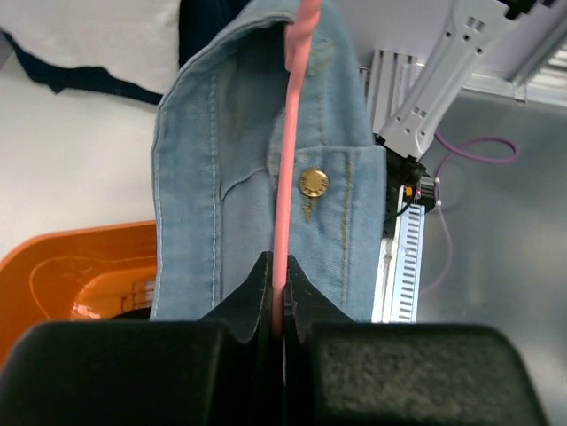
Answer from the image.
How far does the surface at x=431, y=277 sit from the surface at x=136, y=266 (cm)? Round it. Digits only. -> 47
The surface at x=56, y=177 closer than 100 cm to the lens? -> yes
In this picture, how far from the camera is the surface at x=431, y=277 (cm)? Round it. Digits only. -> 56
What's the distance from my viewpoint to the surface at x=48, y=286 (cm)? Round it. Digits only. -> 45
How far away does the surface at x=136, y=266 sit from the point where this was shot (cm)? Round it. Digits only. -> 53
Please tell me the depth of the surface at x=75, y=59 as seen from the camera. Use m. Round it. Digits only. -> 0.58
